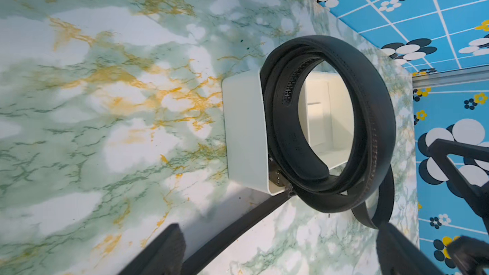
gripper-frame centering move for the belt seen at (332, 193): Right: 4.9cm, down: 6.5cm.
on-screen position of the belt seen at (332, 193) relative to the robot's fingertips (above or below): Above.
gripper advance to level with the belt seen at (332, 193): 8.3cm.
